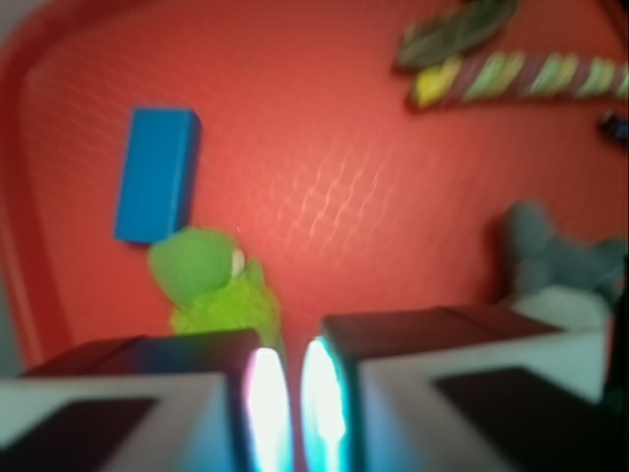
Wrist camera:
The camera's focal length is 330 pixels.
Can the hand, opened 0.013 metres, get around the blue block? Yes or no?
No
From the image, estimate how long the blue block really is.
0.061 metres
